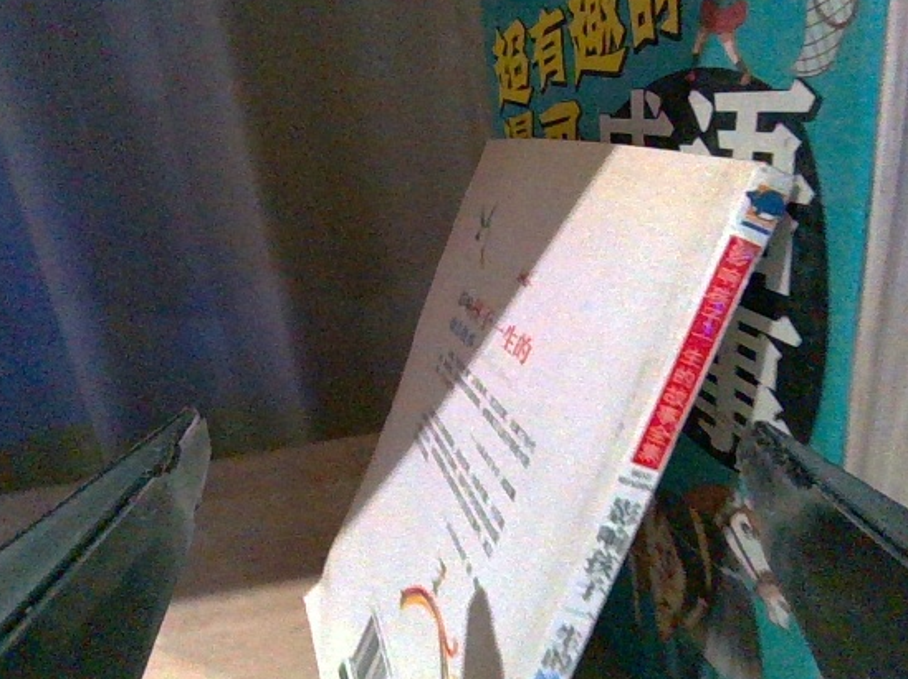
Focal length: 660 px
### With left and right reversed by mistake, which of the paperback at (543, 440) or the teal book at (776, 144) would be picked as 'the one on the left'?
The teal book

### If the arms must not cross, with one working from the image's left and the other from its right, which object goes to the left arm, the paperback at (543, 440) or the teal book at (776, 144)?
The paperback

